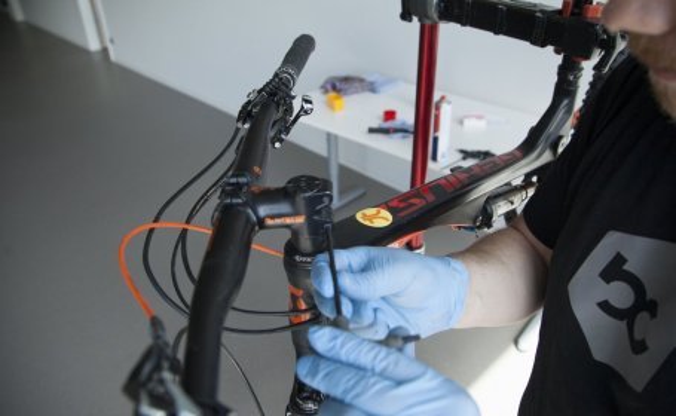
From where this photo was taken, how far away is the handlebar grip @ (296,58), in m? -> 1.030 metres.
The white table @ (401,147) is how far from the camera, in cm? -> 203.2 centimetres.
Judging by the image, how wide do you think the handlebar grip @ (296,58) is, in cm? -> 2.9 centimetres.
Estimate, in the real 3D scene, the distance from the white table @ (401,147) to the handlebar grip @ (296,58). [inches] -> 40.6 inches.
